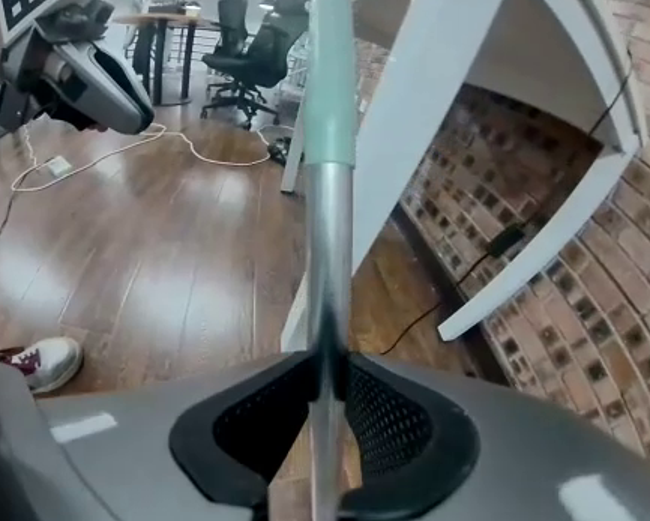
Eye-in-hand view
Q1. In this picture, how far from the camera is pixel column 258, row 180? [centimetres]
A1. approx. 101.3 centimetres

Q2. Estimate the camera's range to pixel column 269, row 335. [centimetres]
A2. approx. 54.1 centimetres

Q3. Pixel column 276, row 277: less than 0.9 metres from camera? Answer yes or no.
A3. yes

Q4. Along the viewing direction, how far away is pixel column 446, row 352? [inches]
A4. approx. 25.4 inches

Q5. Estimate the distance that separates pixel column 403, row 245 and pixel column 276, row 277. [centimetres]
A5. approx. 59.9 centimetres

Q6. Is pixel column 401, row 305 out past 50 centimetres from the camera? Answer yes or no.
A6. yes

